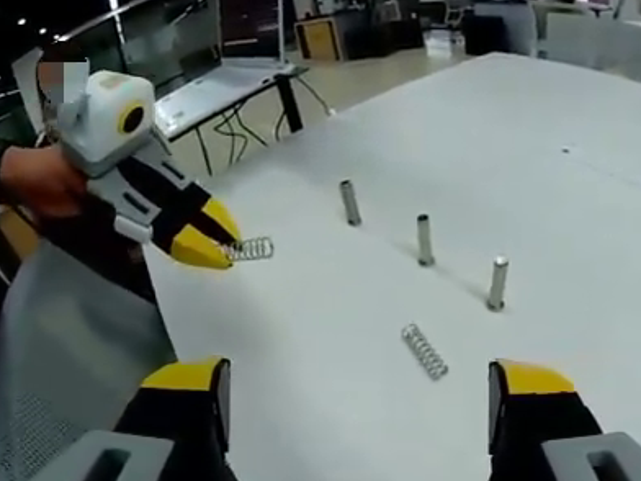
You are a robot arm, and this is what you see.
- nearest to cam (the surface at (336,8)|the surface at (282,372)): The surface at (282,372).
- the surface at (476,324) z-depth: 27 cm.
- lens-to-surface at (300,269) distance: 38 cm.
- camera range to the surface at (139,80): 21 cm.
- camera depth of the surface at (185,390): 9 cm.
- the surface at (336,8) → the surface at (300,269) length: 555 cm.
